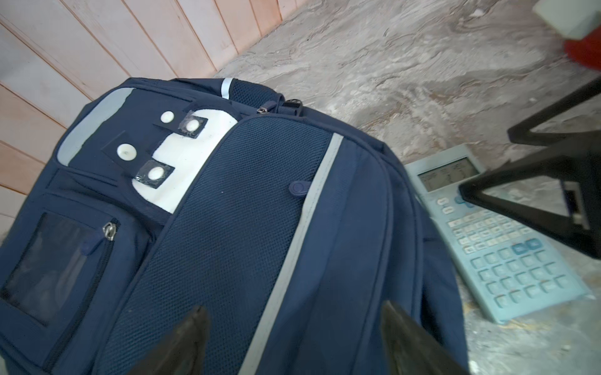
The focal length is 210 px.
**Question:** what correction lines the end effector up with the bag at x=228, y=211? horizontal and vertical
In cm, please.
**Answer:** Go 5.1 centimeters to the left and 0.0 centimeters up.

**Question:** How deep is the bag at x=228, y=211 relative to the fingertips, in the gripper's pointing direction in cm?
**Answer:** 8.3 centimeters more.

